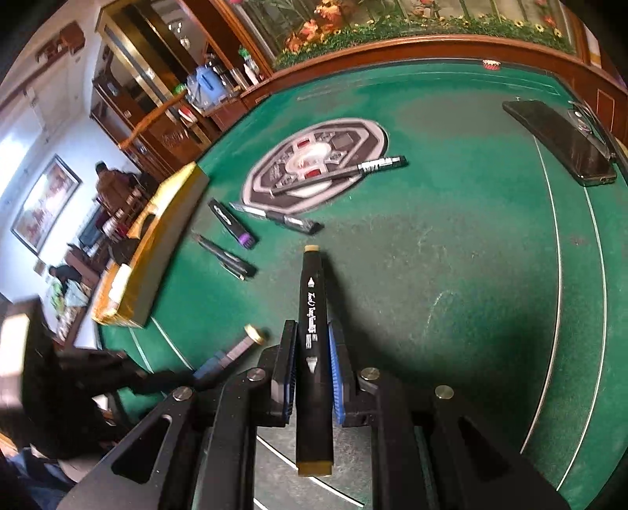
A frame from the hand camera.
the point at (479, 93) depth - 21.8 cm
the point at (128, 252) observed depth - 35.3 cm
camera-to-point at (490, 384) distance - 8.8 cm
the point at (378, 382) distance from viewpoint - 7.5 cm
the point at (316, 305) depth estimate - 12.6 cm
closest to lens, the point at (252, 66) or the point at (273, 389) - The point at (273, 389)
real distance the point at (252, 66) to the point at (479, 93) - 153.8 cm
